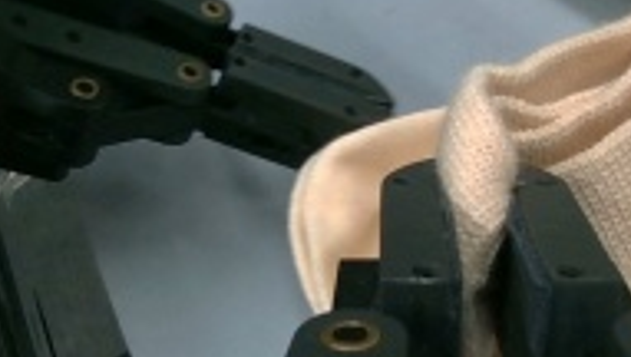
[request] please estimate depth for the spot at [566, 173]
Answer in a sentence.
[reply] The camera is separated from the spot at [566, 173] by 101mm.
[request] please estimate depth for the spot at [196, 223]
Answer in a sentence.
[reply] The camera is separated from the spot at [196, 223] by 210mm.
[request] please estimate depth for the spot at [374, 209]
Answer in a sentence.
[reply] The camera is separated from the spot at [374, 209] by 132mm.
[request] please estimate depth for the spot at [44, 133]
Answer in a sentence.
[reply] The camera is separated from the spot at [44, 133] by 145mm.
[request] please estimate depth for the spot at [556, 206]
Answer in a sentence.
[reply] The camera is separated from the spot at [556, 206] by 88mm.
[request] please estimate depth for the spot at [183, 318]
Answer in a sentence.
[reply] The camera is separated from the spot at [183, 318] by 193mm.
